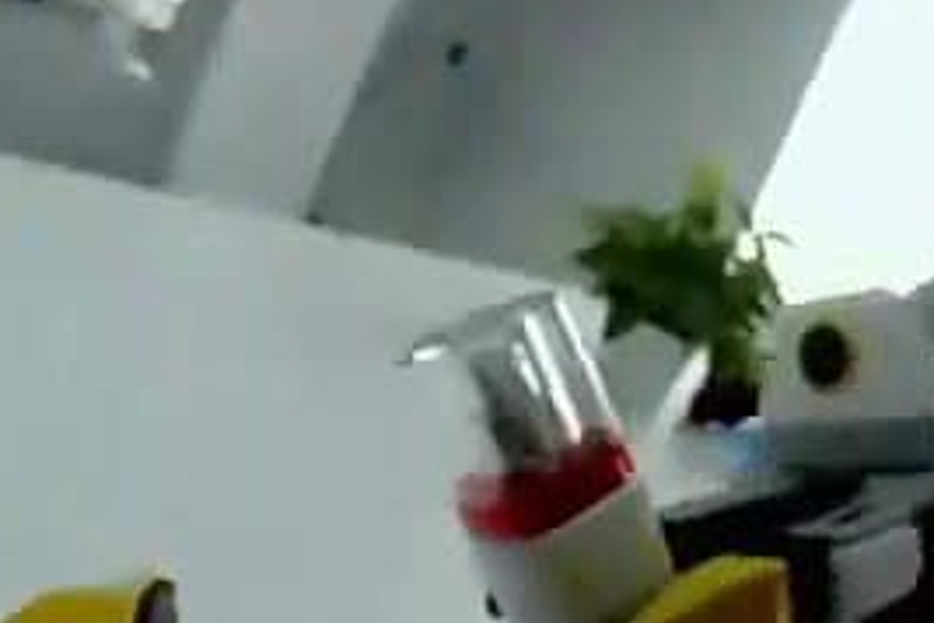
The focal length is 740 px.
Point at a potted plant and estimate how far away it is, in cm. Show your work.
Location: (683, 267)
Endpoints: (606, 340), (770, 269)
Size in pixels = sqrt((770 - 606)^2 + (340 - 269)^2) = 179 px
Actual size ≈ 28.3 cm
Depth = focal length * actual size / size in pixels = 740 * 28.3 / 179 = 117.0 cm
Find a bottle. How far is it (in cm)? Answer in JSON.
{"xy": [564, 530], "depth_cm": 15.9}
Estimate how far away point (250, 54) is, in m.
2.592
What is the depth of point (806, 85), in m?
2.502
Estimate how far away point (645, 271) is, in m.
1.126
